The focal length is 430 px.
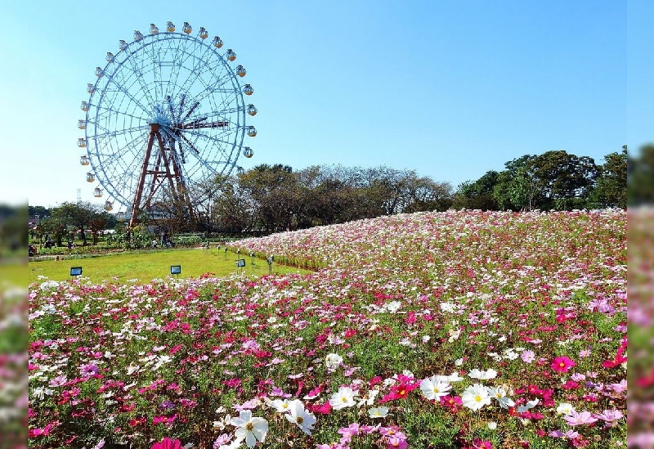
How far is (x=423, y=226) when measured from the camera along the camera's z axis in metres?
12.9

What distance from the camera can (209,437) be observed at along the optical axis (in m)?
2.56

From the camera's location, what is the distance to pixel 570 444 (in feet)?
7.02

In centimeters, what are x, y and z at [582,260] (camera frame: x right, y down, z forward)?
(426, 60, 711)

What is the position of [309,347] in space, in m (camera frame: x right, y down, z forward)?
(-0.16, 1.10, 3.81)

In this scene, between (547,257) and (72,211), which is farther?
(72,211)

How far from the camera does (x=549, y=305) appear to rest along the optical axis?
448cm

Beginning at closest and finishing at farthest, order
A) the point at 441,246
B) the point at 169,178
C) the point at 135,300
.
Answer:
the point at 135,300
the point at 441,246
the point at 169,178

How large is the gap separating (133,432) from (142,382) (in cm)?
67

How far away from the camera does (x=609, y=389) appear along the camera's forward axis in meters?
2.56

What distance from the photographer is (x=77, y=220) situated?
30.9 m

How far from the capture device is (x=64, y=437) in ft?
7.97

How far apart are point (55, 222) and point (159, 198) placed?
7.44 metres

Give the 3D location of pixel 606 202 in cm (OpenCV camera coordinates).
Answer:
(1901, -150, 2906)

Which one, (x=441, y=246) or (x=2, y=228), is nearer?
(x=2, y=228)

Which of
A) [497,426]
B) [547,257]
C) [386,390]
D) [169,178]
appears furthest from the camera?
[169,178]

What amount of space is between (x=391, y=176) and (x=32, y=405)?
130 ft

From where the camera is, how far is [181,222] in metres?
27.7

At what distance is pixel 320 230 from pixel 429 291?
37.9ft

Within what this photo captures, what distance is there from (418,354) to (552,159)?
3798cm

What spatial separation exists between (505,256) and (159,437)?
24.6 ft

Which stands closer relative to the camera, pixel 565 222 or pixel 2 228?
pixel 2 228

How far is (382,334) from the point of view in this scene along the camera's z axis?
3.96 m
